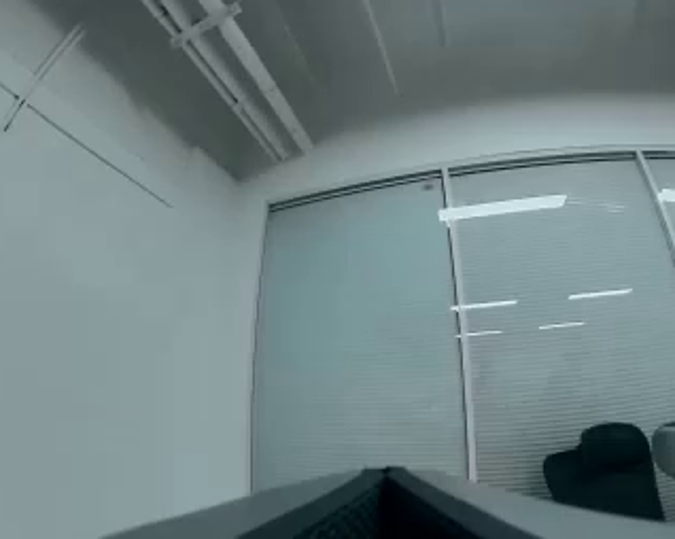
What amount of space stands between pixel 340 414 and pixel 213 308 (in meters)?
0.787

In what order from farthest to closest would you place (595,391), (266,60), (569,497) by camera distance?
1. (266,60)
2. (595,391)
3. (569,497)

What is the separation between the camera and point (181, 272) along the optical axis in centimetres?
136.3

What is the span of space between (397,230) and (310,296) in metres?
0.499

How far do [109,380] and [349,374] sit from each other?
0.891 metres

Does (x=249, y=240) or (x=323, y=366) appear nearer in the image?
(x=323, y=366)

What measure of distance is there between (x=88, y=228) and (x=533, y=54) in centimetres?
242.4

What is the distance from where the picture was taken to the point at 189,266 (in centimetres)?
142.0

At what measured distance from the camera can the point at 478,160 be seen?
140.8cm

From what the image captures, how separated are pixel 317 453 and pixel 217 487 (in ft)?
1.538

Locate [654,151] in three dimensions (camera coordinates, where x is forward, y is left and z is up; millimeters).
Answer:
(1119, -1522, 656)

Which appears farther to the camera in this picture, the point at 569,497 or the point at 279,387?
the point at 279,387

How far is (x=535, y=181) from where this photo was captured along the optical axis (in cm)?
131.2

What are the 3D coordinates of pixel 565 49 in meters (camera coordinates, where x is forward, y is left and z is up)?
(1.556, -1.362, 1.452)

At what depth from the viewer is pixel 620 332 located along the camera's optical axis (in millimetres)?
953

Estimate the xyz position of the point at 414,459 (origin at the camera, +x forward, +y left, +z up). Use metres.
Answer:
(1.050, -0.283, -0.717)

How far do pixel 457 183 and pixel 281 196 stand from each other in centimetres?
89.9

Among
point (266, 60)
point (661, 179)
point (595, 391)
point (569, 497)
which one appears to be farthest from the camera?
point (266, 60)

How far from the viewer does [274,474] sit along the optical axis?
120.0 cm

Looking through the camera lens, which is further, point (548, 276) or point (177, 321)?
point (177, 321)

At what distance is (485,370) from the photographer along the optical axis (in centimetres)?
109.3

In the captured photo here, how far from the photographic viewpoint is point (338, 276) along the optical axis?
1.458 m

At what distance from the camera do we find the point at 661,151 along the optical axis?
1.107 meters
